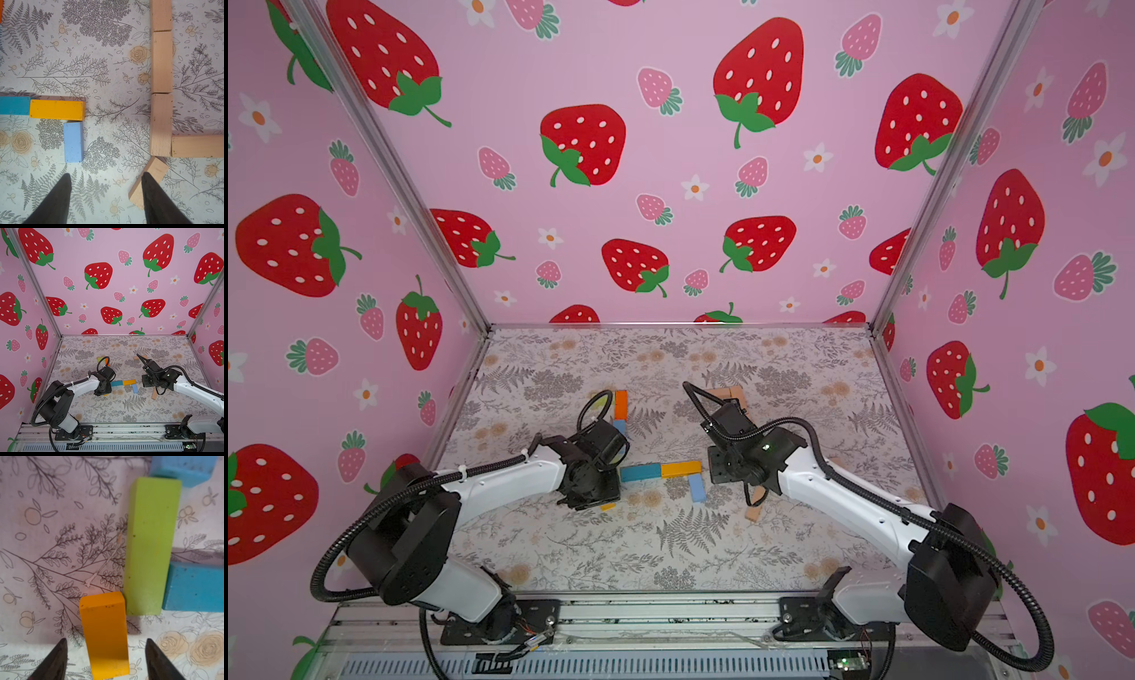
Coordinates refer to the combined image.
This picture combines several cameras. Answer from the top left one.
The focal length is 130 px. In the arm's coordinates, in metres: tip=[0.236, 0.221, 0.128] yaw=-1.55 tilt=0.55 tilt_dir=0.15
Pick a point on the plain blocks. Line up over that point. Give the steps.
Plain blocks: pixel (161, 62)
Spot straight below the gripper: (112, 147)
Error right in the picture ≈ 0.078 m
Error up in the picture ≈ 0.128 m
Picture right, in the arm's axes = (cos(yaw), sin(yaw)) = (cos(-1.55), sin(-1.55)) = (0.021, -1.000)
Picture up, in the arm's axes = (-sin(yaw), cos(yaw)) = (1.000, 0.021)
Move = error right × picture right + error up × picture up = 0.078 × (0.021, -1.000) + 0.128 × (1.000, 0.021) = (0.130, -0.075) m
Target = tip + move = (0.236, 0.221) + (0.130, -0.075) = (0.366, 0.146) m
Length of the move = √(0.130² + (-0.075)²) = 0.150 m
Lined up already (within 0.02 m)? 0.150 ≥ 0.02, so no
